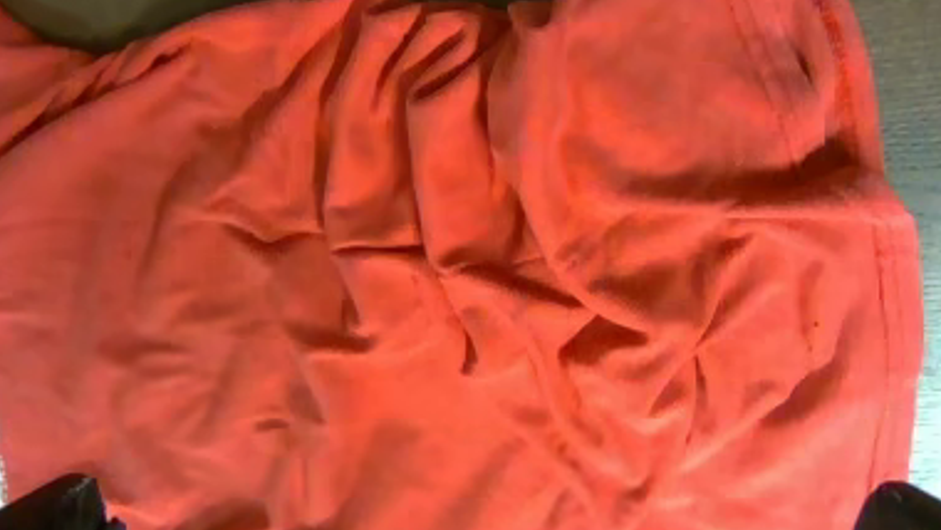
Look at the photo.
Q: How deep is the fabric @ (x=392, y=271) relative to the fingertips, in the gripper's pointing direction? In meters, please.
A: Around 0.209 meters to go.
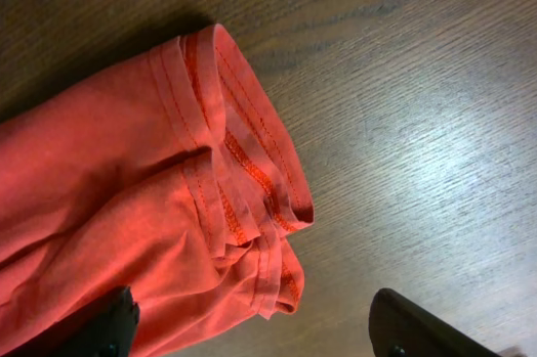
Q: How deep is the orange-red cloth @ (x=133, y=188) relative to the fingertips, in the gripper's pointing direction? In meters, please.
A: Around 0.069 meters to go.
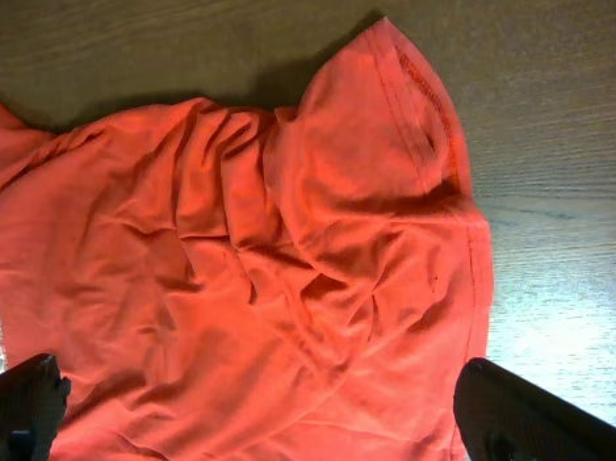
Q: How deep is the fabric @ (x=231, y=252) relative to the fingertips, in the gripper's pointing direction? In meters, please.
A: Around 0.204 meters to go.
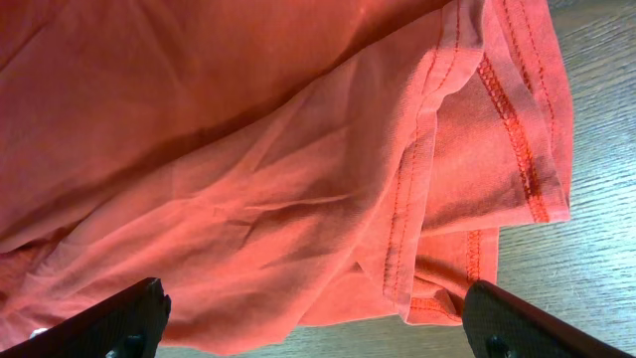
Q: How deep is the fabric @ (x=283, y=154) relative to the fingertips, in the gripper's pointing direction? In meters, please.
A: Around 0.095 meters to go.
